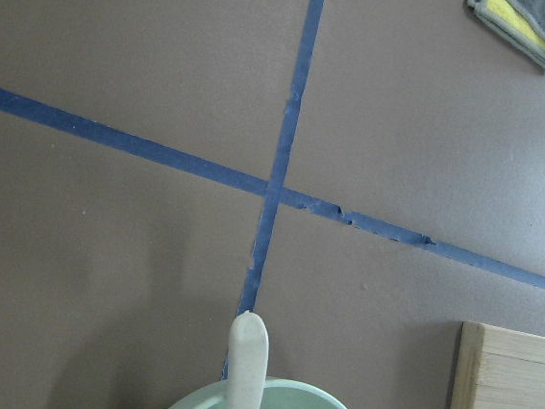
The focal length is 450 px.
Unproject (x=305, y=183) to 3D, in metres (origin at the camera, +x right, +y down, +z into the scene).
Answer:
(0.020, -0.013, 0.276)

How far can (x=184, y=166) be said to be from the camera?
0.241 meters

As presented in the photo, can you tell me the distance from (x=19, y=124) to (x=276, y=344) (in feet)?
0.586

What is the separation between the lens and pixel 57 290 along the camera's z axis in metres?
0.210

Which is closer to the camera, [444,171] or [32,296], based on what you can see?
[32,296]

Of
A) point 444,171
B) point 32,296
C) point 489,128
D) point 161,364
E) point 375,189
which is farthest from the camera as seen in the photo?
point 489,128

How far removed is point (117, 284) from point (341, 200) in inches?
5.72

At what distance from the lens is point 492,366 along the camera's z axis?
32.5cm

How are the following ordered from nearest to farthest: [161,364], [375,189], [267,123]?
[161,364], [267,123], [375,189]

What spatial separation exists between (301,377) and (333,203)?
108 mm

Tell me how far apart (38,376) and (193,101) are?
6.18 inches

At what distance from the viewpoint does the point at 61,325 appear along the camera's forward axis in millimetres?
210

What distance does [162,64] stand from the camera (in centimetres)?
23.8

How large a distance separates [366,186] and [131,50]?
6.54 inches

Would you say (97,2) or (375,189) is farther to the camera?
(375,189)

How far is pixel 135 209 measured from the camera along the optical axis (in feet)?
0.747

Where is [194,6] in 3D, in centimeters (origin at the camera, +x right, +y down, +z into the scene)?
(-4.3, -11.0, 24.7)

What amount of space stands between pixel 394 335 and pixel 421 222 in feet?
0.264

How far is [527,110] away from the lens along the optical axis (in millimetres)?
380

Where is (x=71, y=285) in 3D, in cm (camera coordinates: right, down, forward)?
(-9.7, 3.9, 21.3)

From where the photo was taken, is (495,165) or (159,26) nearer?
(159,26)

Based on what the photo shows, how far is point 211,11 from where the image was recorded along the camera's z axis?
0.252m

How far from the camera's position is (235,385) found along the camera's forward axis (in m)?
0.180
